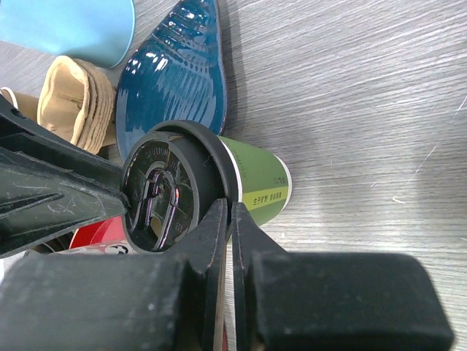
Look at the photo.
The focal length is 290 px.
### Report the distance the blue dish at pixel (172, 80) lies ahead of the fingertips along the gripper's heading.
7.2 in.

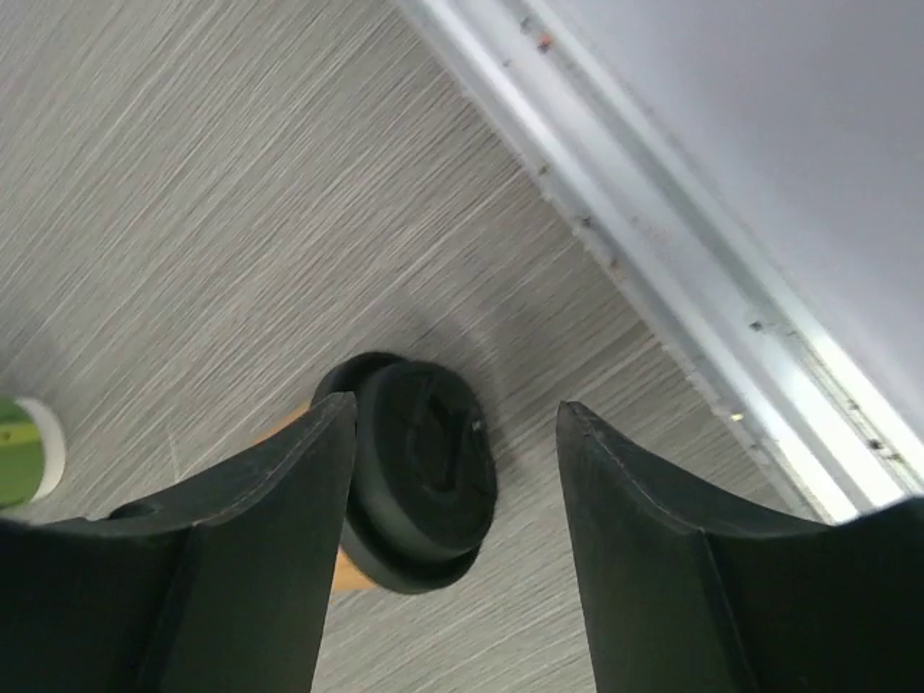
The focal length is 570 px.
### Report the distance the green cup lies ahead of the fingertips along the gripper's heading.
3.3 in.

